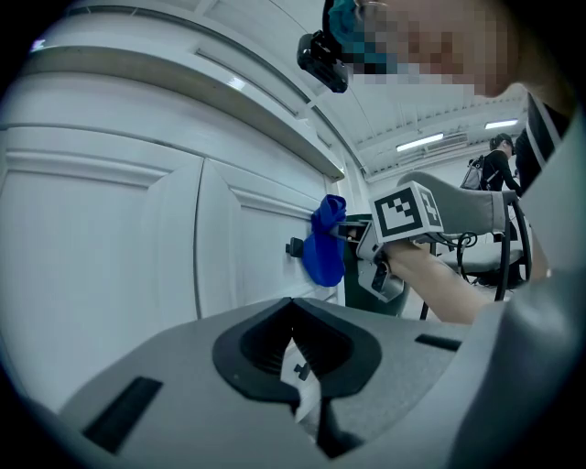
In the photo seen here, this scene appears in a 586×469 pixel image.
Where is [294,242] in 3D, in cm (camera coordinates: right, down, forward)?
(0.3, 1.6, 21.2)

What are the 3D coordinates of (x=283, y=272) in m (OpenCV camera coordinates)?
(-0.014, 0.064, 0.211)

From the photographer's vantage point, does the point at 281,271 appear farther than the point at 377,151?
No

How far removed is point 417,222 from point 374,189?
4.50m

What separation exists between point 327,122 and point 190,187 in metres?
2.98

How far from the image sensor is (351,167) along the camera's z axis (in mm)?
3197

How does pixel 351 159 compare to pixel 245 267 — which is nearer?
pixel 245 267

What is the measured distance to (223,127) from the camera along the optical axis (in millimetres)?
158

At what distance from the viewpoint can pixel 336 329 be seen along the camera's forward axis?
0.06 m

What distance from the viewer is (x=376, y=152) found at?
3006 mm

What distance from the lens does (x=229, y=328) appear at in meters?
0.06

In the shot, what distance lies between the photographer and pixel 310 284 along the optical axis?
0.25m

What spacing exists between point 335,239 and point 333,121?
2.92 metres

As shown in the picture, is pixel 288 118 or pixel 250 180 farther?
pixel 288 118

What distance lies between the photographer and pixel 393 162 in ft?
10.80

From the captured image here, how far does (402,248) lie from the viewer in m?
0.16

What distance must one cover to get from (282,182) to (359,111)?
3.08 meters

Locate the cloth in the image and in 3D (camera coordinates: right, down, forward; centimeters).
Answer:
(326, 245), at (6.5, 2.7, 25.8)
